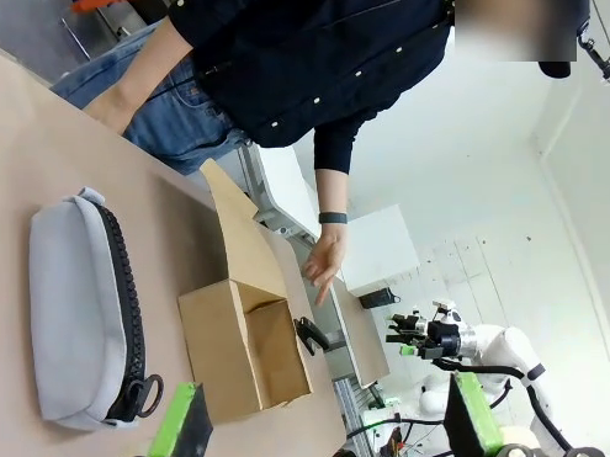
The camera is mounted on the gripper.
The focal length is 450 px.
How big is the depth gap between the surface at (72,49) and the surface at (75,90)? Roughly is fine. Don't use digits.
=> one hundred thirteen centimetres
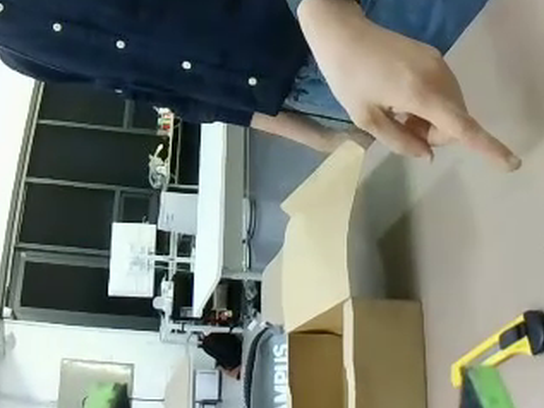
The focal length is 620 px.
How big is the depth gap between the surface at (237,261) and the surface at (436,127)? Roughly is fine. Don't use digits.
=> one hundred sixty-nine centimetres
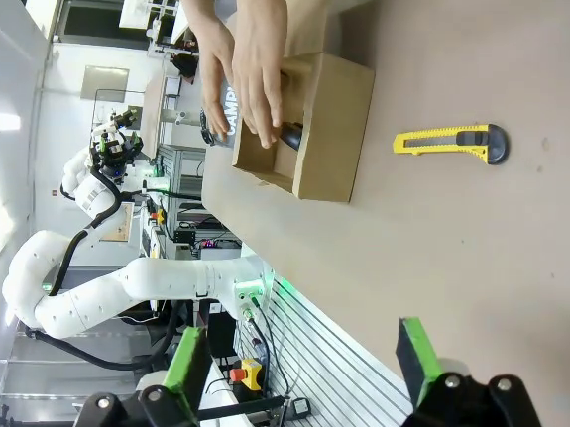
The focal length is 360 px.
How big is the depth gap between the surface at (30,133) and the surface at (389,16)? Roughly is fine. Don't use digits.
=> four hundred thirteen centimetres
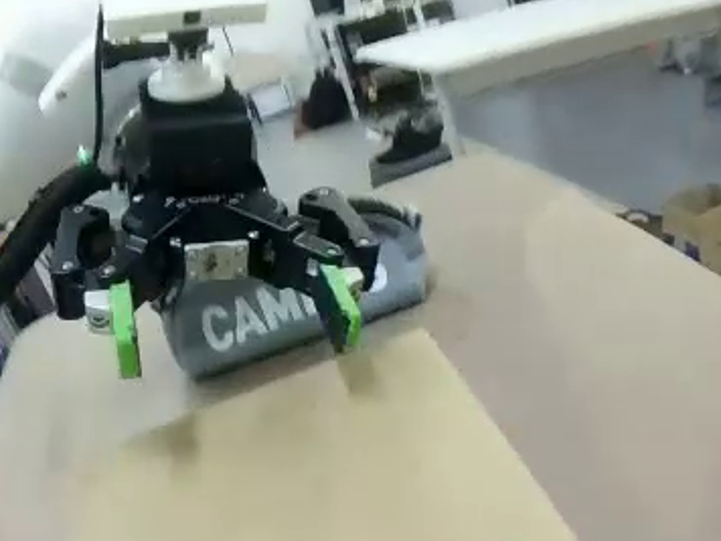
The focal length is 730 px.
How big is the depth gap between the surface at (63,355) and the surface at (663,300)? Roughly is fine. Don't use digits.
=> nineteen centimetres
